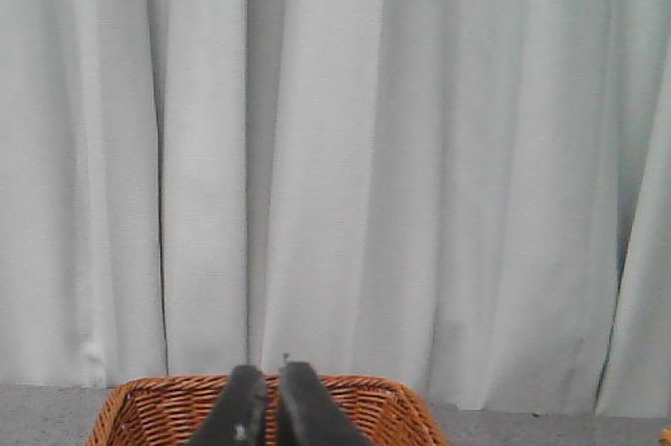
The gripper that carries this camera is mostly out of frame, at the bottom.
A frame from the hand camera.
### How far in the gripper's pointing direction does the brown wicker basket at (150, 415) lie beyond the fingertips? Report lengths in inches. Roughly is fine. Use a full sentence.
Ignoring sideways offset, the brown wicker basket at (150, 415) is ahead of the fingertips along the approach axis by 14 in.

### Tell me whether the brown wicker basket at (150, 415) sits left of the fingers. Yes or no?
Yes

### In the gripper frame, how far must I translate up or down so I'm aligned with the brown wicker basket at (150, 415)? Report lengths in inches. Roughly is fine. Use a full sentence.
The TCP, moving up or down in the gripper's own frame to center on the brown wicker basket at (150, 415), needs to go 9 in down.

